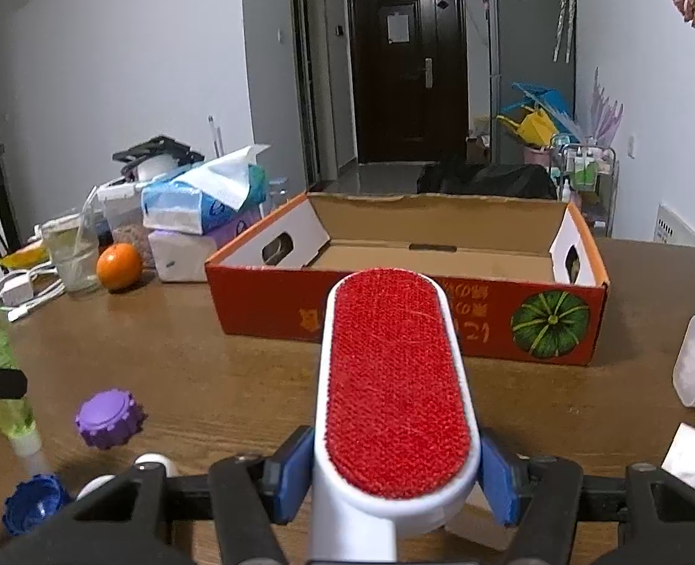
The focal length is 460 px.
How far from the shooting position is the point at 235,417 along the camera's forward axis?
0.313 meters

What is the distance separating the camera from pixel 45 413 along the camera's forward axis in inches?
13.13

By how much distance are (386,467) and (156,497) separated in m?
0.061

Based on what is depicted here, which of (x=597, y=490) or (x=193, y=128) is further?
(x=193, y=128)

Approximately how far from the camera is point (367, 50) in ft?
14.276

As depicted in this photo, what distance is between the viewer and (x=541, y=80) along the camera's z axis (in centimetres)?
257.5

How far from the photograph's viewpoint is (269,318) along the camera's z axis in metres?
0.394

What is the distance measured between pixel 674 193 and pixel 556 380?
124.9 cm

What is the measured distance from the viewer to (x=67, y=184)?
10.470 ft

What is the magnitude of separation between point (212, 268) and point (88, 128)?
337.7 cm

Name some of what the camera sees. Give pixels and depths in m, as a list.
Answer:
- blue cap [36,503]: 0.230 m
- open orange cardboard box [498,294]: 0.315 m
- purple cap [110,418]: 0.297 m

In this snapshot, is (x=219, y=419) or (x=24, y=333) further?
(x=24, y=333)

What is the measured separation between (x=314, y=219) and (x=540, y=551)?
544 mm

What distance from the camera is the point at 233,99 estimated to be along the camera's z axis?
8.736ft

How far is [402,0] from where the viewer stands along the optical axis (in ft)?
13.196

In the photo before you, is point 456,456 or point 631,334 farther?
point 631,334

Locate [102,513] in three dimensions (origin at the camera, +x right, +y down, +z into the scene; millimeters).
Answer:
(-48, 42, 70)

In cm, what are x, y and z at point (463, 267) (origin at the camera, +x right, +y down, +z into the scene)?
(13.0, -1.8, 50.9)
